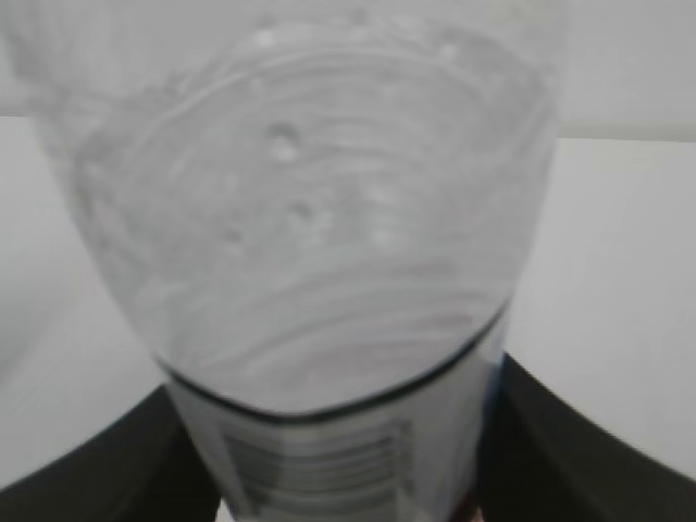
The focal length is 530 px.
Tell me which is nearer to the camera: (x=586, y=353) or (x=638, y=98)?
(x=586, y=353)

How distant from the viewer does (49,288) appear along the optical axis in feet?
1.136

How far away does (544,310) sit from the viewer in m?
0.283

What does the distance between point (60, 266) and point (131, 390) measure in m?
0.137

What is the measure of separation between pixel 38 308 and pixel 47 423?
9.5 cm

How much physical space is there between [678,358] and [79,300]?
33.0 centimetres

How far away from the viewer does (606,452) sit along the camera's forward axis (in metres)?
0.068

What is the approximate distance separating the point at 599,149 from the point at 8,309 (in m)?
0.416

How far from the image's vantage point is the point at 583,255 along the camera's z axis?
312 millimetres

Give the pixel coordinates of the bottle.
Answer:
(315, 218)

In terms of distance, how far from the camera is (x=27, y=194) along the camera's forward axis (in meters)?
0.447

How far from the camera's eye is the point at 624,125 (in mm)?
395

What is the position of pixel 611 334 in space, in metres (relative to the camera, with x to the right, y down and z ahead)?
(0.128, 0.046, 0.265)

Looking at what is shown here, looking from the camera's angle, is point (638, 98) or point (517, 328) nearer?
point (517, 328)

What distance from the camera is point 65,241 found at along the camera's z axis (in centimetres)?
38.5

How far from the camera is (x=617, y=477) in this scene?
0.063 meters

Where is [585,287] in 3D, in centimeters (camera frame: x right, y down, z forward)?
(12.7, 2.5, 29.1)
